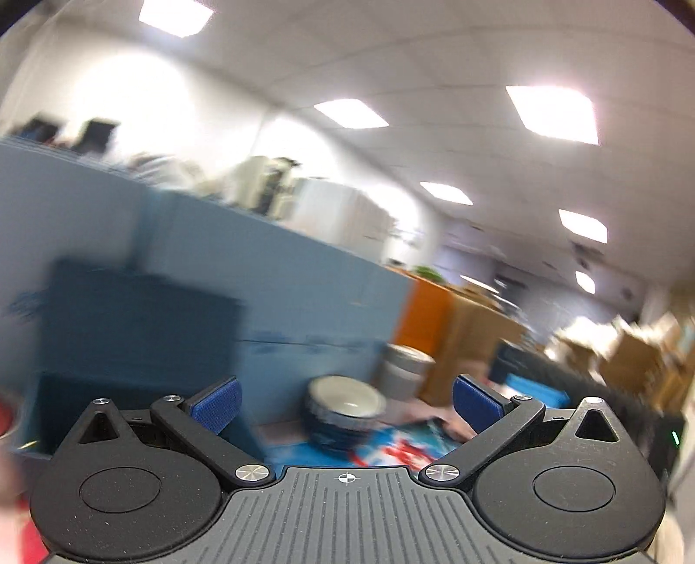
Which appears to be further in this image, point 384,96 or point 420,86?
point 384,96

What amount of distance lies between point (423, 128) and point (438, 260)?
348.1 centimetres

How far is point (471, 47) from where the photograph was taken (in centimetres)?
160.0

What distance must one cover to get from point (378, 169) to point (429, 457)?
5.230m

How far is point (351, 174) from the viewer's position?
4.797 meters

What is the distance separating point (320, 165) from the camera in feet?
14.453

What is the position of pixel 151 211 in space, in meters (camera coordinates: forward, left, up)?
(0.257, 0.186, 0.084)

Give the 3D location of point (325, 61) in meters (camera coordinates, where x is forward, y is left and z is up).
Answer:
(2.426, 0.218, 2.228)

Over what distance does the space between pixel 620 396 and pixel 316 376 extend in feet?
5.572

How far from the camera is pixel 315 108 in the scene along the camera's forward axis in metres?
3.570

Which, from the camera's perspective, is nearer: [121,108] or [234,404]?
[234,404]

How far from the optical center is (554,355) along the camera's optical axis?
73.99 inches

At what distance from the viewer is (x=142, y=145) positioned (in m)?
2.755

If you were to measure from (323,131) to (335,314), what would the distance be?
14.821 feet

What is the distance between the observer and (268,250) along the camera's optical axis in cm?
35.5

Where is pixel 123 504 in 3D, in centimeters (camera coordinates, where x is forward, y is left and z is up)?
(4.2, 4.4, -4.0)

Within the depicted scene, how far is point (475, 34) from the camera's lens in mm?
1447

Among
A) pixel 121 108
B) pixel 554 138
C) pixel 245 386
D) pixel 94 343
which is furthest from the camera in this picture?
pixel 121 108

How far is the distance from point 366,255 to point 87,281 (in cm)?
40.1

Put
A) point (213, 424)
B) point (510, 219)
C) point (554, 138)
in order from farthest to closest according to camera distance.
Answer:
point (510, 219) > point (554, 138) > point (213, 424)

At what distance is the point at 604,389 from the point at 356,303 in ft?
5.344

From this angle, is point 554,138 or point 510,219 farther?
point 510,219

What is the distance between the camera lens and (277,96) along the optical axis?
11.377ft
